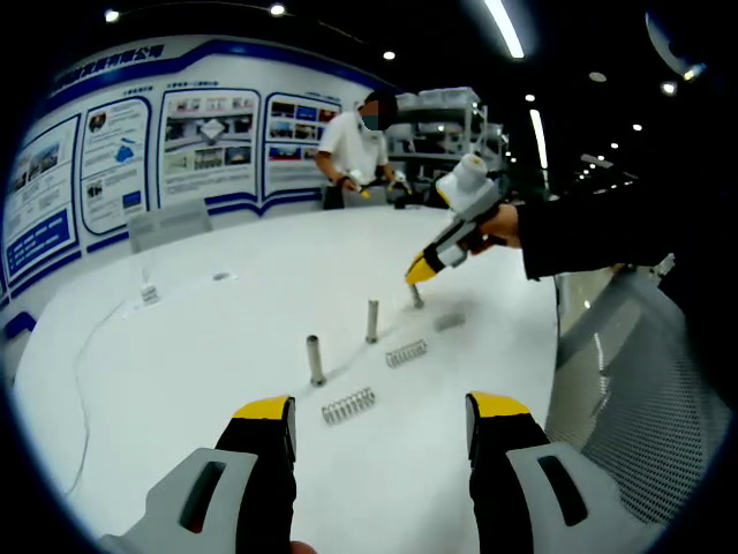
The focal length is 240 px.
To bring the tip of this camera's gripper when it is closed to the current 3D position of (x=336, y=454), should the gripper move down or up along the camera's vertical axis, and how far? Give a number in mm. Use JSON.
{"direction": "down", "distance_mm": 81}

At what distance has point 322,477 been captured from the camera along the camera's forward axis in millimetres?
142

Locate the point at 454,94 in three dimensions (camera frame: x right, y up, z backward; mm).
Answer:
(807, 1934, -1847)

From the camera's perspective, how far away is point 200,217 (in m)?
0.894

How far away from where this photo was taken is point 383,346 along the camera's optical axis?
298 millimetres

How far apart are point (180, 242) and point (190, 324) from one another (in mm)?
659

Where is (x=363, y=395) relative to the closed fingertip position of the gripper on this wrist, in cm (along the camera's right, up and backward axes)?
(-1.5, -5.0, -10.6)

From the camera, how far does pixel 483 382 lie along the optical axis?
0.242 meters

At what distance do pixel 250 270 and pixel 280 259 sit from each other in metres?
0.090

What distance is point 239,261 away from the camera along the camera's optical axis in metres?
0.547

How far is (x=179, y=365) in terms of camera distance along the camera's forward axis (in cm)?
21.8

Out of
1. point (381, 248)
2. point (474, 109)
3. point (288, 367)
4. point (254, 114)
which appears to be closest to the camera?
point (288, 367)

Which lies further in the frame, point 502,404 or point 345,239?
point 345,239

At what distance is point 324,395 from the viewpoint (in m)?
0.222

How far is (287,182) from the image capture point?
2233 millimetres

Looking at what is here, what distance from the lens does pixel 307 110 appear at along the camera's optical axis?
2.024 m

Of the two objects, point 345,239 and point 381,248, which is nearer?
point 381,248

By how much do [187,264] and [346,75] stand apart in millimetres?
2951

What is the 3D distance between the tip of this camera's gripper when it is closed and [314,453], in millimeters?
108

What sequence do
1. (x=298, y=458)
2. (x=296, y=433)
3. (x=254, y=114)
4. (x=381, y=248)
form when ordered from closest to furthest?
(x=298, y=458) < (x=296, y=433) < (x=381, y=248) < (x=254, y=114)

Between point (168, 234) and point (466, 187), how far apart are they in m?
1.084

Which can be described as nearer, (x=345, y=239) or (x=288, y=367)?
(x=288, y=367)

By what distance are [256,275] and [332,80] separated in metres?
2.805

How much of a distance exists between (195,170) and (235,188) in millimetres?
446

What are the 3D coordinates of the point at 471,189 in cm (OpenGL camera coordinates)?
(11.8, 11.7, -27.2)

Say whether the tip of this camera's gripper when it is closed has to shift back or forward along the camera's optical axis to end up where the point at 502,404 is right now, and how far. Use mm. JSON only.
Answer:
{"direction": "back", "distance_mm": 32}

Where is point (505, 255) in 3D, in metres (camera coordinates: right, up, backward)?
(0.426, 0.092, -0.719)
